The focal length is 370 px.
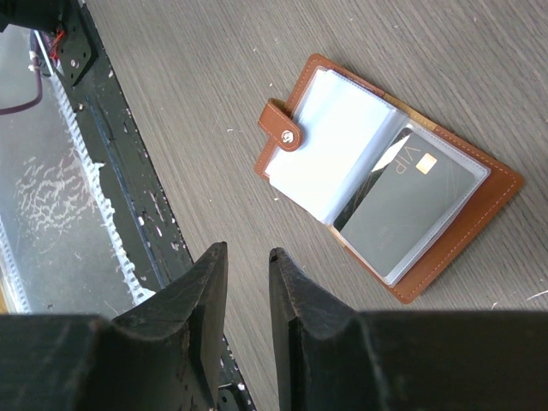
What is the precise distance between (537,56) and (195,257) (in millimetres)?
317

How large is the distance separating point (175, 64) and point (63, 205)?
303 mm

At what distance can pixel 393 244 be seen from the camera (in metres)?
0.246

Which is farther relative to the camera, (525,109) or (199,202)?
(199,202)

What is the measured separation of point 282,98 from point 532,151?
0.570 feet

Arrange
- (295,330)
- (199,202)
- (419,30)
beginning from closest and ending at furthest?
(295,330) → (419,30) → (199,202)

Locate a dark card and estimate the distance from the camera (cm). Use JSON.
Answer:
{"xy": [401, 210], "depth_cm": 24.2}

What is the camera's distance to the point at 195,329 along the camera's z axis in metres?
0.073

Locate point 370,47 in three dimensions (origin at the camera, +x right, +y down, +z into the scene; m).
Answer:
(0.066, -0.108, 0.258)

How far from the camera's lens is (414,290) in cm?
24.3

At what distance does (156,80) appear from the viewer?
38.8cm

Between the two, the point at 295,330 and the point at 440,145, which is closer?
the point at 295,330

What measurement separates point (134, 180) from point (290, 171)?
227 mm

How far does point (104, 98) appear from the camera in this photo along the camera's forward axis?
0.443 metres

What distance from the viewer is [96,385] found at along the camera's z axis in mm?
34

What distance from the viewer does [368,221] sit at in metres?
0.257

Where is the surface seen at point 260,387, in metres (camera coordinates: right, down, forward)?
(-0.013, 0.176, 0.355)

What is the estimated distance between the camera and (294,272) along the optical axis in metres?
0.112
